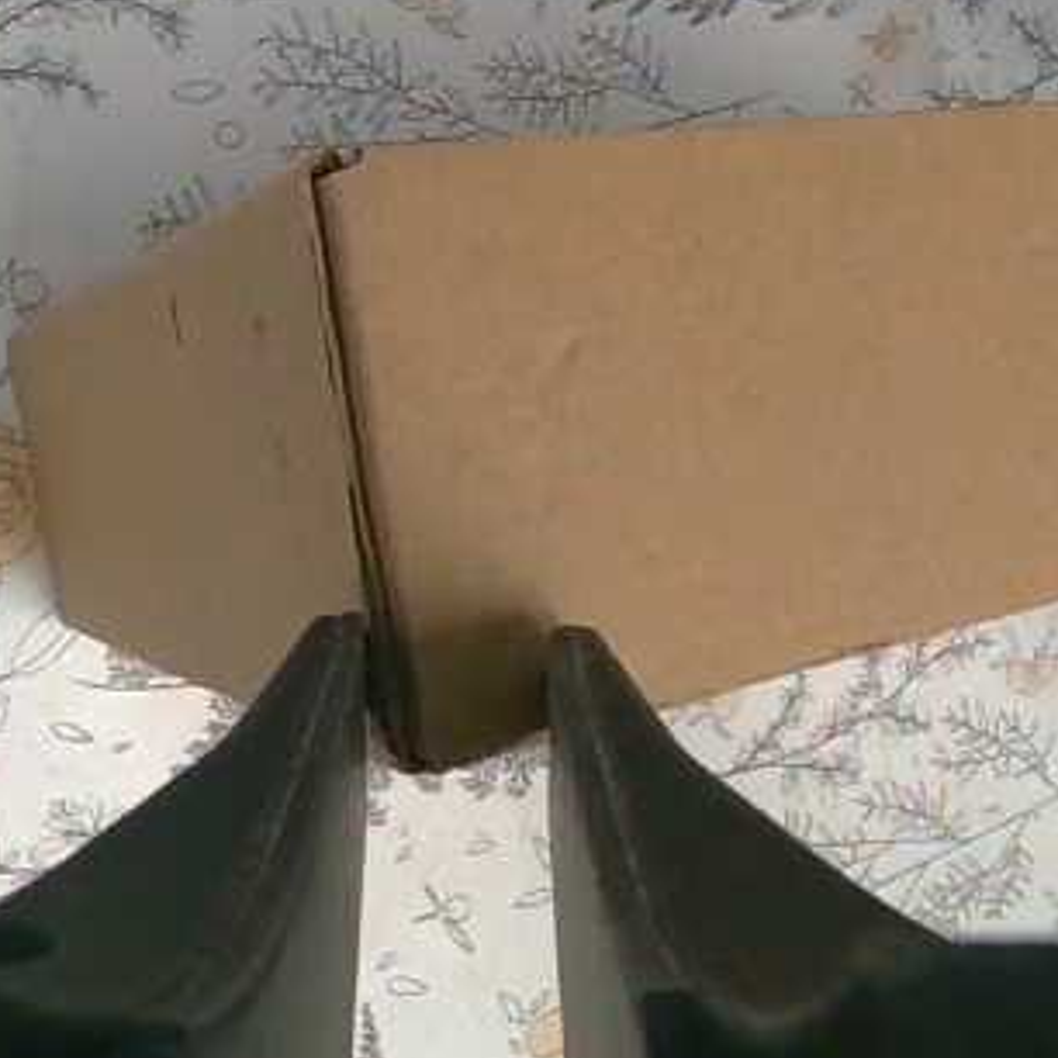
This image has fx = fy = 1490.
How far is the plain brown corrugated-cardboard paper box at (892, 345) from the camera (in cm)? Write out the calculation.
True span ~ 5.9 cm
Opposite edges: (837, 123), (962, 622)
Span in the image = sqrt((962 - 837)**2 + (622 - 123)**2) = 514 px
Depth = focal length * true span / span in the image = 1490 * 5.9 / 514 = 17.1 cm
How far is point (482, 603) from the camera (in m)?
0.146
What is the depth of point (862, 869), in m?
0.398
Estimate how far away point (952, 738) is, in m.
0.412
